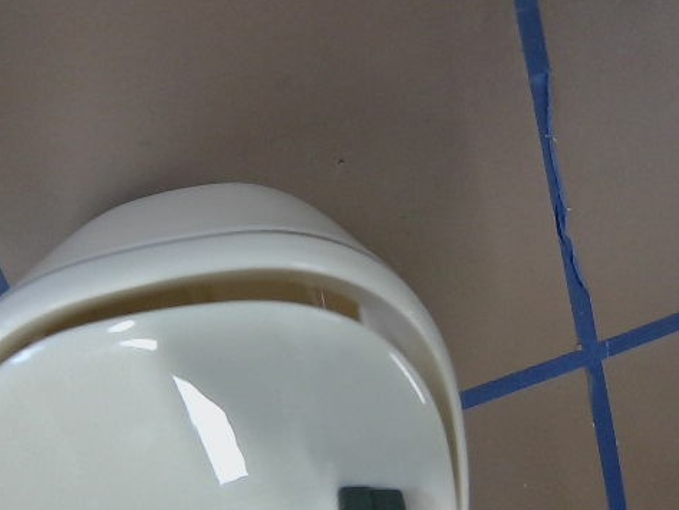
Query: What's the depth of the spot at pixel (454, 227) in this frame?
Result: 11.7 inches.
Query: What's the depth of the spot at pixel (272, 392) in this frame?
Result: 5.9 inches.
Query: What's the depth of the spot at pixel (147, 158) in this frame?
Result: 10.5 inches.
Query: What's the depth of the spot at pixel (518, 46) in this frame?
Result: 11.2 inches.
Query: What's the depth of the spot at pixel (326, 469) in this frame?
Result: 6.1 inches.
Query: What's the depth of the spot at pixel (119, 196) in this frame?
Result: 10.6 inches.
